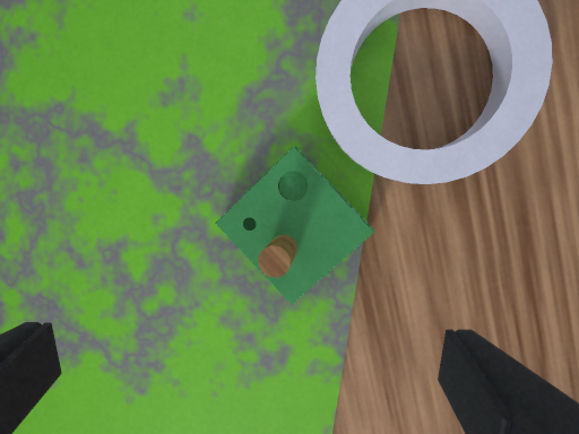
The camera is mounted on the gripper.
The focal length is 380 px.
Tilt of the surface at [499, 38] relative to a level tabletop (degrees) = 90 degrees
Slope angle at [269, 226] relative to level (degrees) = 0 degrees
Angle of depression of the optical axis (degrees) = 79 degrees
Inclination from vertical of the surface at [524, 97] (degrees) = 90 degrees
